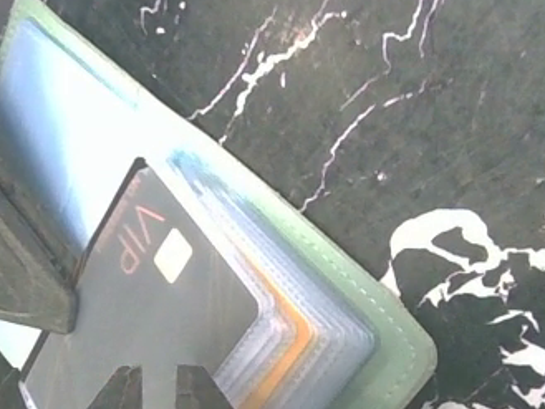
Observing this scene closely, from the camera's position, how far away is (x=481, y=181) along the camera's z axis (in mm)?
147

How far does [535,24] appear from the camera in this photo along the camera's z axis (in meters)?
0.141

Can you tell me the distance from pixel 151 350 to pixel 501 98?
0.095m

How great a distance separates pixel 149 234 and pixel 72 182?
39mm

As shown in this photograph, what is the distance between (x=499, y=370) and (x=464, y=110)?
0.051m

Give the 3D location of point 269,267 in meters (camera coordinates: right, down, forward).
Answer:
(-0.001, 0.014, 0.156)

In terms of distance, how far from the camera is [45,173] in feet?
0.672

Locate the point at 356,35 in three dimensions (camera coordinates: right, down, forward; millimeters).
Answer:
(17, -35, 161)

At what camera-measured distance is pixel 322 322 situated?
14.9 centimetres

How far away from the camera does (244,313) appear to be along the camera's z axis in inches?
6.10

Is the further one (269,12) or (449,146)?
(269,12)

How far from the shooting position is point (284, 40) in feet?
0.560

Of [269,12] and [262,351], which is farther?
[269,12]

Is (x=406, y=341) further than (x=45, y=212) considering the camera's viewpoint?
No

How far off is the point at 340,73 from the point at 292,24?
0.017 m

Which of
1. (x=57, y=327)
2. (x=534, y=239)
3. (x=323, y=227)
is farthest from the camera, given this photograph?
(x=57, y=327)

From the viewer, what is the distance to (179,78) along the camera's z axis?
0.617 feet

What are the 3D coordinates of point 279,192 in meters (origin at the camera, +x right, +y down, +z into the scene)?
(0.001, -0.002, 0.172)

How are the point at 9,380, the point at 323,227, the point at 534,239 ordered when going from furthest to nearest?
1. the point at 9,380
2. the point at 323,227
3. the point at 534,239

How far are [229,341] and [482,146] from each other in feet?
0.213

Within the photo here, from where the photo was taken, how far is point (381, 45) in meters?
0.158

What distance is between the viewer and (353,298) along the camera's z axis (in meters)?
0.158
